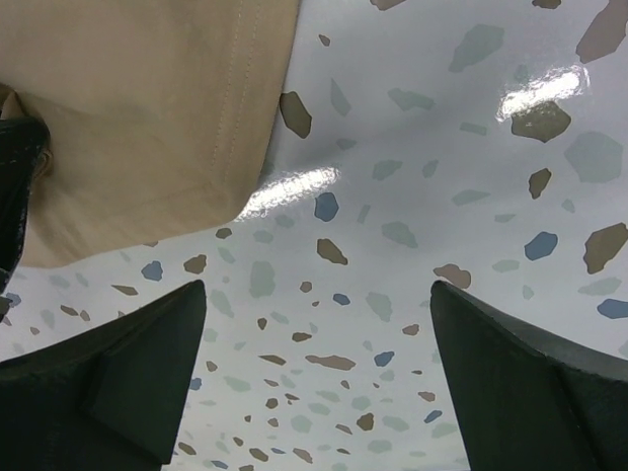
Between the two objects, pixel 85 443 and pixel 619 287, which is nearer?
pixel 85 443

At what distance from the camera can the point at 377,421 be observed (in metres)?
0.27

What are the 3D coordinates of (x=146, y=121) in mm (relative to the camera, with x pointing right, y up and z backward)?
(-77, 52, -183)

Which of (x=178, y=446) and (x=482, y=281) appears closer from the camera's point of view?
(x=482, y=281)

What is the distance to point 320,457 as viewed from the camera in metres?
0.31

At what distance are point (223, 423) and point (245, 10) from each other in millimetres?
289

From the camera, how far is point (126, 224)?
0.737ft

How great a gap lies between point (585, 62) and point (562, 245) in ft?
0.25

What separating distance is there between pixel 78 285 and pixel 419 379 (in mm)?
230

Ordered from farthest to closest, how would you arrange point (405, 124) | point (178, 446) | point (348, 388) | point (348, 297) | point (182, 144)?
point (178, 446)
point (348, 388)
point (348, 297)
point (182, 144)
point (405, 124)

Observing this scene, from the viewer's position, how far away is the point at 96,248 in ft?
0.79

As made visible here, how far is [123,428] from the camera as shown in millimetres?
87

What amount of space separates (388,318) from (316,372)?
0.226 ft

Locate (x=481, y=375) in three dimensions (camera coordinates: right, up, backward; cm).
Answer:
(4.3, -3.6, -10.1)

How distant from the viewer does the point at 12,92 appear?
19.4 cm

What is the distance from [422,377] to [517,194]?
0.12 meters

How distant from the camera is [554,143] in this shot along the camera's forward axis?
15.5 centimetres

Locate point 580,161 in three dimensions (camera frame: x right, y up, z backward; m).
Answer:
(0.107, 0.030, -0.156)

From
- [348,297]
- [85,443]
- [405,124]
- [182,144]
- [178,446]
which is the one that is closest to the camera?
[85,443]

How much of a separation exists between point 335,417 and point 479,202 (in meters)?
0.18

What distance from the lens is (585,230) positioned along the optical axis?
0.17 meters

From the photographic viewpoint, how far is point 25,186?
192 millimetres

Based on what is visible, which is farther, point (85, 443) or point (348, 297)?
point (348, 297)
